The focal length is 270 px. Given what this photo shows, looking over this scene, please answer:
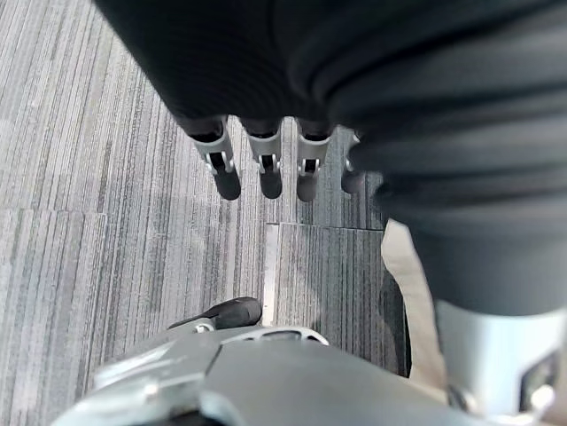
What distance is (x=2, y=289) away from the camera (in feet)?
1.53

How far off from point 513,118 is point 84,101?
2.329 feet

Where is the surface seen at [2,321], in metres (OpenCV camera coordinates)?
(-0.499, 0.173, 0.457)

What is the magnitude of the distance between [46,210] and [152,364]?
0.53 m

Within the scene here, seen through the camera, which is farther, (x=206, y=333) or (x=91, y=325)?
(x=91, y=325)

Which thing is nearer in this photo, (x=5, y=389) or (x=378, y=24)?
(x=378, y=24)

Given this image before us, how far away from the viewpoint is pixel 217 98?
0.260 ft

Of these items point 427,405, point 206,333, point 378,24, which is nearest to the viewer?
point 378,24

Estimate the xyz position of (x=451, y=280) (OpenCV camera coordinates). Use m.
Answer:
(0.038, 0.014, 0.064)

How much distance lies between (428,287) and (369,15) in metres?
0.06

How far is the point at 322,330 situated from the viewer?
21.23 inches

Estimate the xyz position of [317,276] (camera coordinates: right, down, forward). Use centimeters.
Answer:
(5.6, 11.3, 55.4)

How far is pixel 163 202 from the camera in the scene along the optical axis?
531 millimetres

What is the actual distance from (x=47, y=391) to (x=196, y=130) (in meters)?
0.60

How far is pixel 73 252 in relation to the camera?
1.617 ft

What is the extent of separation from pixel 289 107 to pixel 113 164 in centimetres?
57.3

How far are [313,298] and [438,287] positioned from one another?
1.636 ft

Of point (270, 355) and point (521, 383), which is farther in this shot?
point (270, 355)

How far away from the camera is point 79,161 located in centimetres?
52.1

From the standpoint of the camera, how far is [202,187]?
21.59 inches

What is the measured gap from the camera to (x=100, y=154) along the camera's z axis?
529mm

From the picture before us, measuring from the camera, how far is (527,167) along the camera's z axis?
4.9 cm

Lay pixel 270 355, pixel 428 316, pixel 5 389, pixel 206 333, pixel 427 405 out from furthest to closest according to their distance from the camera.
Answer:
1. pixel 5 389
2. pixel 428 316
3. pixel 206 333
4. pixel 270 355
5. pixel 427 405
